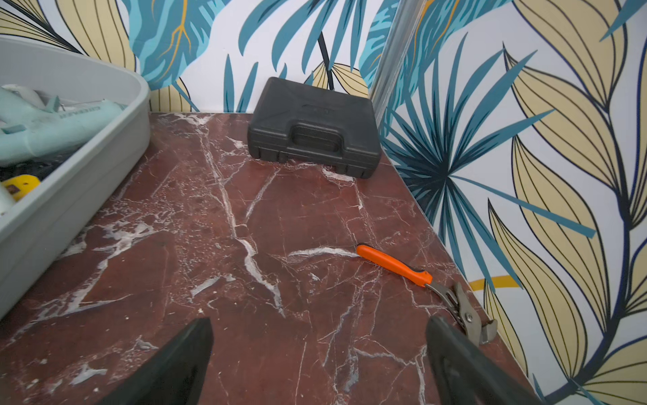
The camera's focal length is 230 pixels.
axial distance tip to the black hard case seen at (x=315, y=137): 34 cm.
